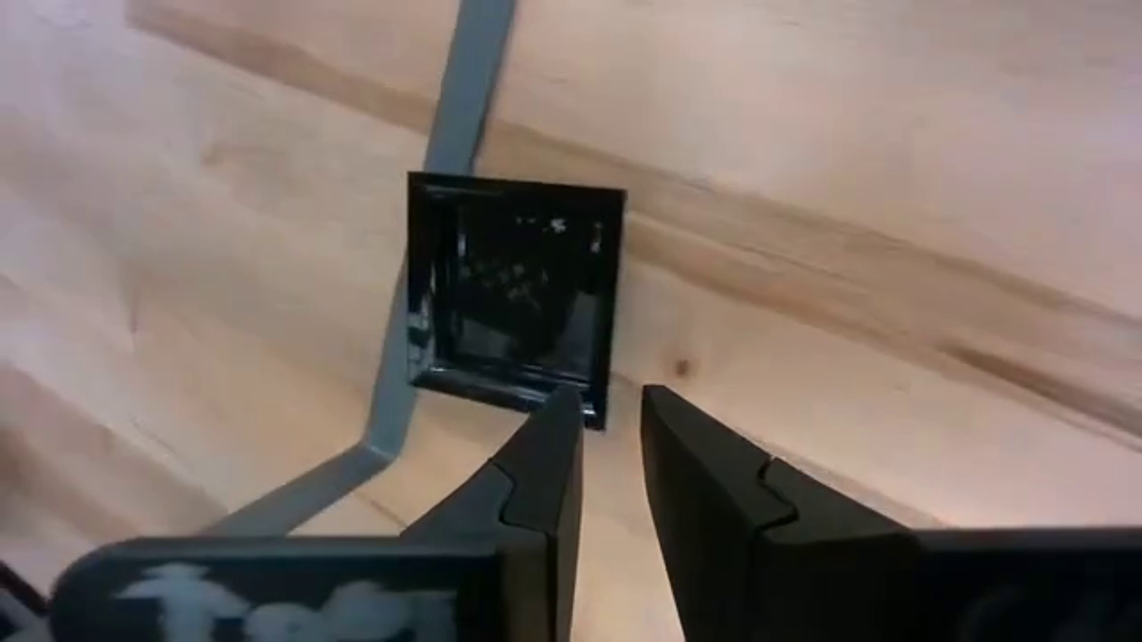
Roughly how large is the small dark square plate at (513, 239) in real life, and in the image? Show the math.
Real size: about 6.3 cm
Edge pixels: (497, 403), (517, 183)
Size in pixels = sqrt((517 - 497)^2 + (403 - 183)^2) = 221 px
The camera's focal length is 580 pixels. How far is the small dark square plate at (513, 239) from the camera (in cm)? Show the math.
Depth = focal length * real size / size in pixels = 580 * 6.3 / 221 = 16.5 cm
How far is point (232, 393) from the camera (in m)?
0.23
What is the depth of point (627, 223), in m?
0.15
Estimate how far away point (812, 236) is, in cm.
13.8
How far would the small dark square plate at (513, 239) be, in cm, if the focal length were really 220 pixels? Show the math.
Depth = focal length * real size / size in pixels = 220 * 6.3 / 221 = 6.3 cm
